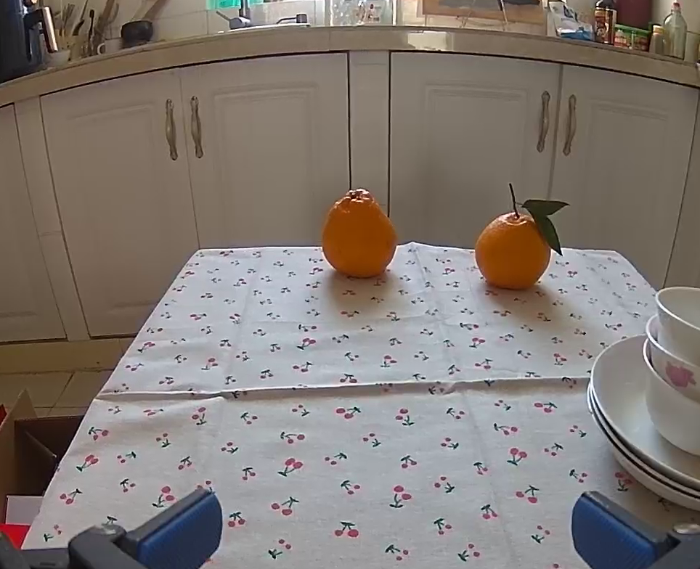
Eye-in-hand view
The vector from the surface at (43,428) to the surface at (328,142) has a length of 0.826 m.
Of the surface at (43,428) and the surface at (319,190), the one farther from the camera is the surface at (319,190).
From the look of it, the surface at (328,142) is 1.196 m from the camera.
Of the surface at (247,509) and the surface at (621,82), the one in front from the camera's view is the surface at (247,509).
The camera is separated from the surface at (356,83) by 1.137 m.
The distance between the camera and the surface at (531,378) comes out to 0.416 m.
